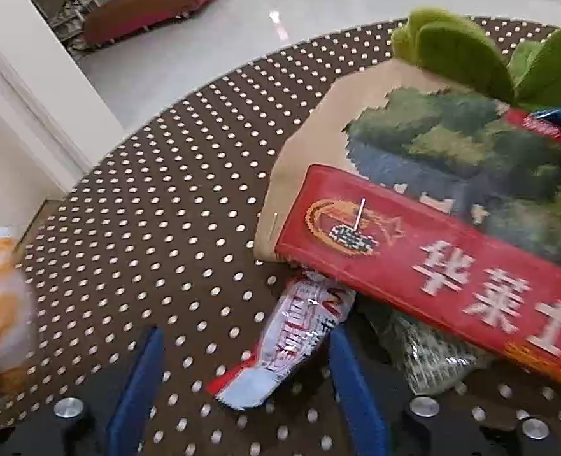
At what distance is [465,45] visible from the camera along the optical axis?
0.125 meters

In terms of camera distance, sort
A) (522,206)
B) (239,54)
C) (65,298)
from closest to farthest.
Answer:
(522,206) → (65,298) → (239,54)

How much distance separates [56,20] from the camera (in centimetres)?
276.9

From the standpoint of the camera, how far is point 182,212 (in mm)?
202

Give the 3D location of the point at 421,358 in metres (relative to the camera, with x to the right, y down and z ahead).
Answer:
(0.042, 0.037, 0.105)

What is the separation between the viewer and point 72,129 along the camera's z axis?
4.847ft

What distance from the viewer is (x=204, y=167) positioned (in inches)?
8.60

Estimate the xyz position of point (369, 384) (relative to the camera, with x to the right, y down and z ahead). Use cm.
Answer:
(2.1, 3.6, 8.4)

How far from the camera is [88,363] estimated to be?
0.161m

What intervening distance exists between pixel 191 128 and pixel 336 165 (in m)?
0.145

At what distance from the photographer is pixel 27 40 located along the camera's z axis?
3.951ft

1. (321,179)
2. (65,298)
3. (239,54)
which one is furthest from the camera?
(239,54)

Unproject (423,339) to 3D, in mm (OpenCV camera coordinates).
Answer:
(42, 32, 106)

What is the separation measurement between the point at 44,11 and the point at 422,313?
399.6 centimetres

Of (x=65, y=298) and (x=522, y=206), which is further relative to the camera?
(x=65, y=298)

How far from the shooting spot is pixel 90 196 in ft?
0.802

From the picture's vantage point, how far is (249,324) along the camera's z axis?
0.147 metres

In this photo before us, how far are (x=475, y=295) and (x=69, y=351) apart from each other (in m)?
0.179

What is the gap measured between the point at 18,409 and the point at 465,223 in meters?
0.218

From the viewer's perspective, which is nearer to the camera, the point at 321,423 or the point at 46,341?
the point at 321,423

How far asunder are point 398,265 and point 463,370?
0.037 metres

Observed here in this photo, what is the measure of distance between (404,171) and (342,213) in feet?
0.081

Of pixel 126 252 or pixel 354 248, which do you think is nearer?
pixel 354 248
